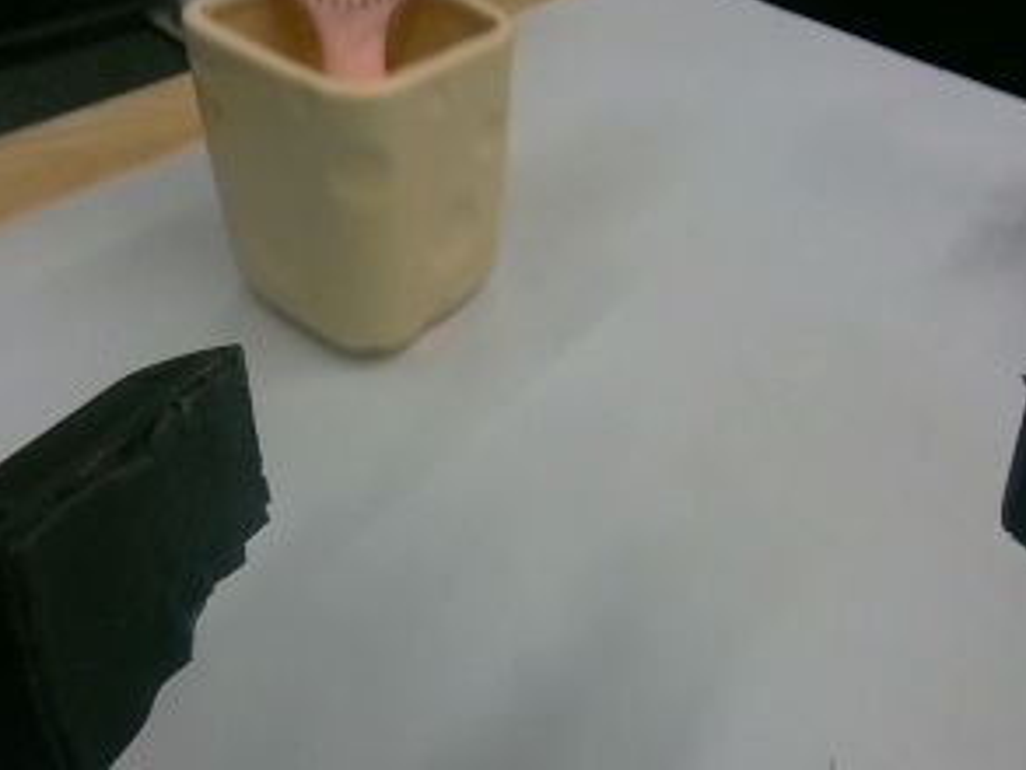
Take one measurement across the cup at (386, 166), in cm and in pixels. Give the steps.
Actual span ≈ 9.7 cm
Opposite edges: (213, 160), (503, 171)
Span in the image = √((503 - 213)² + (171 - 160)²) = 290 px
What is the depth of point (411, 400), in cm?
27.5
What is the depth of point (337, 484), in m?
0.247
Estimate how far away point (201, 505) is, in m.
0.077
